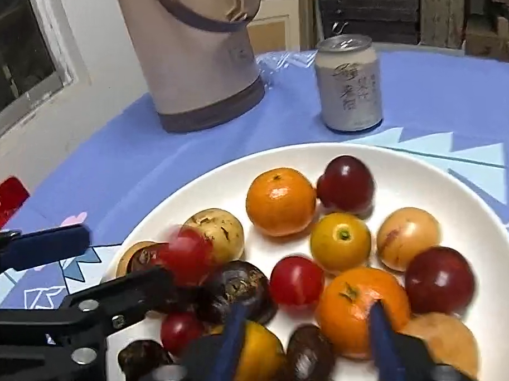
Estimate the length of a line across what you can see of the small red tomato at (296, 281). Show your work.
Real size ≈ 2.9 cm
Edges: (285, 308), (306, 257)
Size in the image = sqrt((306 - 285)^2 + (308 - 257)^2) = 55 px
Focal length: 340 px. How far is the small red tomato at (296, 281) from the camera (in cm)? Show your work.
Depth = focal length * real size / size in the image = 340 * 2.9 / 55 = 17.9 cm
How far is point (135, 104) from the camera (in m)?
0.527
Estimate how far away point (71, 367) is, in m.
0.069
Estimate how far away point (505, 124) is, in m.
0.313
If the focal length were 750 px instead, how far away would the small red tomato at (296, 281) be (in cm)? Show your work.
Depth = focal length * real size / size in the image = 750 * 2.9 / 55 = 39.5 cm
